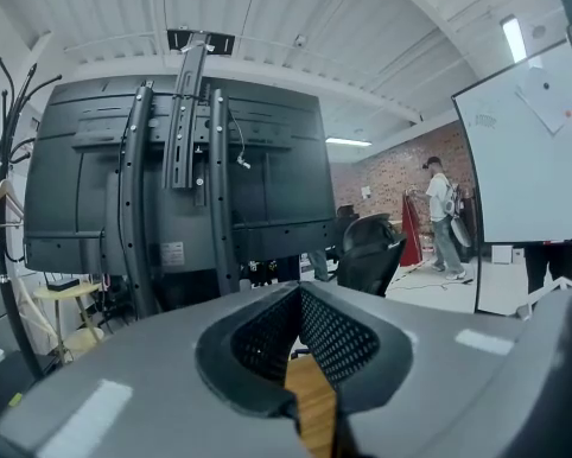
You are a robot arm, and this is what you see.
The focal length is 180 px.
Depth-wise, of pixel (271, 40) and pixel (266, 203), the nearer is pixel (266, 203).
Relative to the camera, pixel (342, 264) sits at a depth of 65.0 cm.
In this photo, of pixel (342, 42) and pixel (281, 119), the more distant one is pixel (342, 42).
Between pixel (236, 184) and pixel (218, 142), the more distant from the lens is pixel (236, 184).
